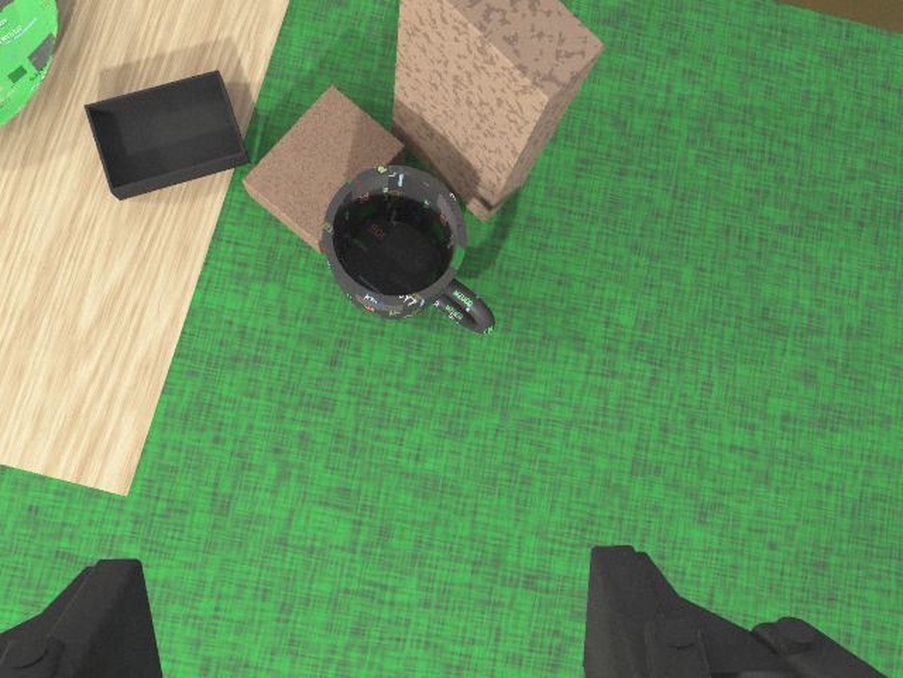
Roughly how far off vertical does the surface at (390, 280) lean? approximately 90 degrees
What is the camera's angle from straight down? approximately 10 degrees
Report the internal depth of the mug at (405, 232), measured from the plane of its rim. approximately 7.2 cm
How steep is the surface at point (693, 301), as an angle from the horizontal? approximately 0 degrees
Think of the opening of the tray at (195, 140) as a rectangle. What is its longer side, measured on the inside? approximately 7.7 cm
